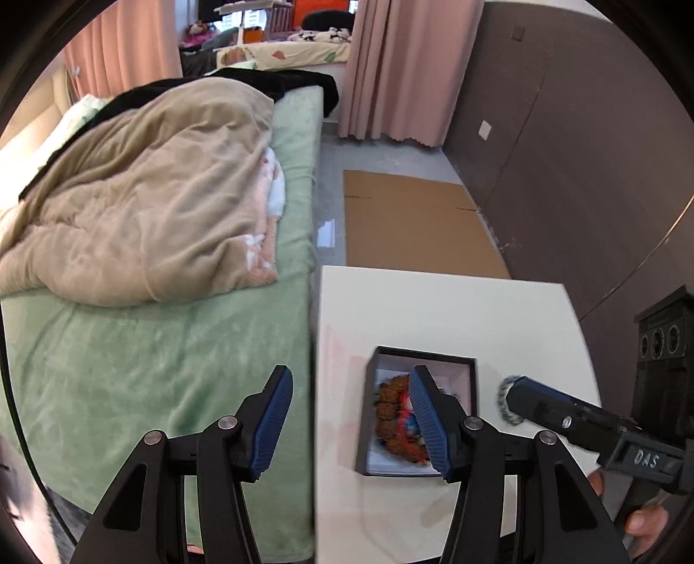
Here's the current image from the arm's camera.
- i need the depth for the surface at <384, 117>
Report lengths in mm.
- 1315 mm
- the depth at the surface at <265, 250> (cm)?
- 35.0 cm
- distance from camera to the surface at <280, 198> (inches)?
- 16.5 in
